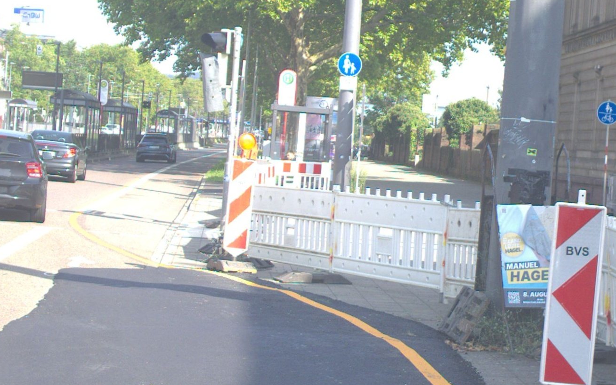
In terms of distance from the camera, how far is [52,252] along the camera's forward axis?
2029 centimetres

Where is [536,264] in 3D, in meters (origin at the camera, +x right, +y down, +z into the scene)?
(1.80, 0.56, 12.66)

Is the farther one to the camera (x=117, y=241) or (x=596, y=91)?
(x=596, y=91)

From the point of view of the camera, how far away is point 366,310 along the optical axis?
14.4 m

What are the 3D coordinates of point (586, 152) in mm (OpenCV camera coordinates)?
(8765, -1244, 50733)

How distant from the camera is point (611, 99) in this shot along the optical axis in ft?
135

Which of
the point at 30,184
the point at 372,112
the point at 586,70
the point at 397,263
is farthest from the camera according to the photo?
the point at 586,70

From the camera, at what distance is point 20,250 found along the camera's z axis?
66.1 ft

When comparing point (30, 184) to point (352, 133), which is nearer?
point (30, 184)

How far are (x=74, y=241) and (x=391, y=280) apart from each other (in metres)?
5.18

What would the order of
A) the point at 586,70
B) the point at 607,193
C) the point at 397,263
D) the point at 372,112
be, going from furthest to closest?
the point at 586,70
the point at 607,193
the point at 372,112
the point at 397,263

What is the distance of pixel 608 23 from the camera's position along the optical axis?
155 ft

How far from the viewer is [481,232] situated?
16083 millimetres

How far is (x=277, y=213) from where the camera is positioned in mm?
19960

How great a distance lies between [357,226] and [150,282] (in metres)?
2.62

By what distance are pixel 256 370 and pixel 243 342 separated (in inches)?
43.1

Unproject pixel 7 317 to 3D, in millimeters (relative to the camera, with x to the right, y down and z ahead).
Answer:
(-2563, 1060, 13819)

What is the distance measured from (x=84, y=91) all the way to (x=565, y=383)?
225 feet

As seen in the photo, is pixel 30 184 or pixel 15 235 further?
pixel 30 184

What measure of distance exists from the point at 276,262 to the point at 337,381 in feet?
33.4

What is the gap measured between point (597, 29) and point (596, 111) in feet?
8.19

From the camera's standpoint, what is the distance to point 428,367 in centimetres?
1085

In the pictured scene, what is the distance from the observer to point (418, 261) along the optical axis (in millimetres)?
17120
